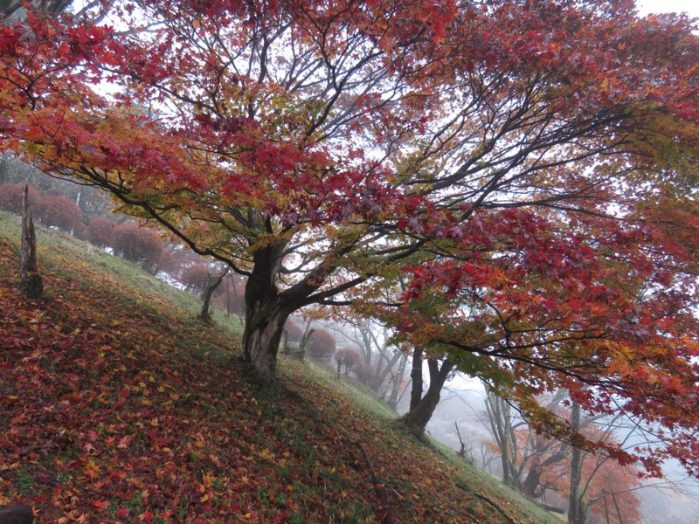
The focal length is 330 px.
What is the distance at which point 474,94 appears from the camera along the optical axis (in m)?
5.43

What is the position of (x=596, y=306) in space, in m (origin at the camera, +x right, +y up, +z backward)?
(2.59, -0.46, -3.43)

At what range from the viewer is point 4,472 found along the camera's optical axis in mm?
2912

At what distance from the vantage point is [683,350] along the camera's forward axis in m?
3.45

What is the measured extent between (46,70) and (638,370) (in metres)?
6.58

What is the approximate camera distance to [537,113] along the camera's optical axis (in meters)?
5.23

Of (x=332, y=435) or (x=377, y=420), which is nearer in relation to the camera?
(x=332, y=435)

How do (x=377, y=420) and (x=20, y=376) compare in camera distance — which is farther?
(x=377, y=420)

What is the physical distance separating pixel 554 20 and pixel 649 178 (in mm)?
3209

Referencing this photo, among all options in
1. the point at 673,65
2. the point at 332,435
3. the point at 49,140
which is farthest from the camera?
the point at 332,435

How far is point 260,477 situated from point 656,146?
7.40 metres

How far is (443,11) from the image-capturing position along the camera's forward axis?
3900 mm

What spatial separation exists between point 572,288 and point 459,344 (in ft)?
5.33

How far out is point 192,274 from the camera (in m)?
21.7

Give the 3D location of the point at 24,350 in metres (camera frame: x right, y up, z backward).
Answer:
(-4.50, -1.23, -4.53)

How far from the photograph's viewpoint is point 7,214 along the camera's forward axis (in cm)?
1271

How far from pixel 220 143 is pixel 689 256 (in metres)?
7.19

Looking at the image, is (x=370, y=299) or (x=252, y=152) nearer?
(x=252, y=152)

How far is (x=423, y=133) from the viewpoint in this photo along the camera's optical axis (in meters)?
6.27

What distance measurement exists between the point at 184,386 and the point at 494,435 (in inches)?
837

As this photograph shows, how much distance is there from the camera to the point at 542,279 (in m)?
3.84

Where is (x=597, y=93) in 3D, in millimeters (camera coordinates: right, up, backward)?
(3392, 2315, -4473)

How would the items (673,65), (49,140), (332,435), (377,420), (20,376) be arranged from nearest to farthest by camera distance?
(49,140), (20,376), (673,65), (332,435), (377,420)
